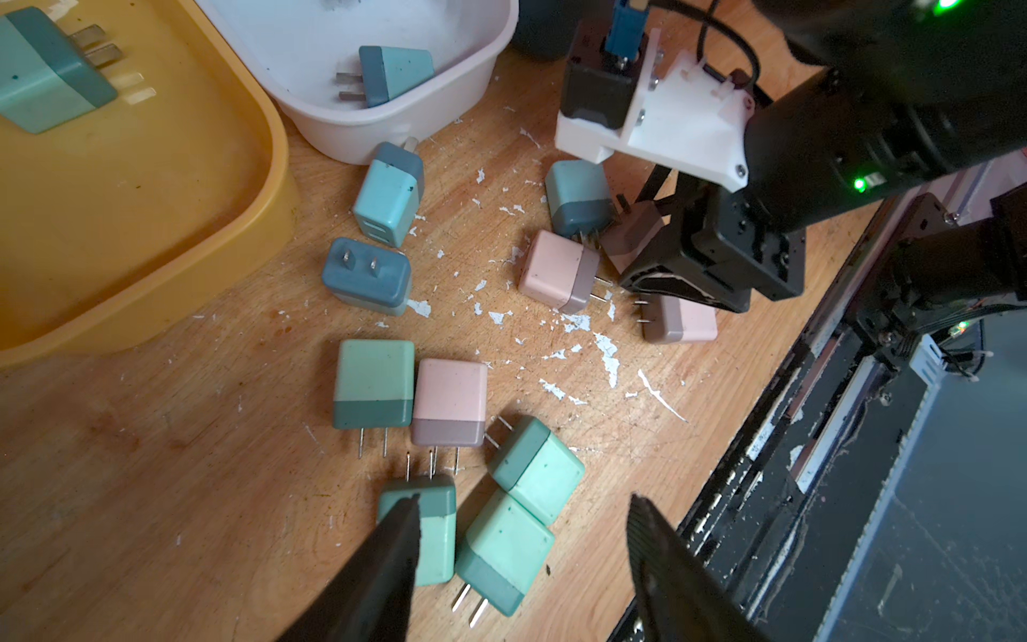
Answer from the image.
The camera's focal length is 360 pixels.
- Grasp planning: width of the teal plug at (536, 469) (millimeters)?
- 48 millimeters.
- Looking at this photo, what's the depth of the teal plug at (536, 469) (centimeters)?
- 20.9 centimeters.
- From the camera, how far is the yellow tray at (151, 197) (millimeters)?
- 208 millimeters.
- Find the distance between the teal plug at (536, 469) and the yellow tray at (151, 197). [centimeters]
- 26.8 centimeters.
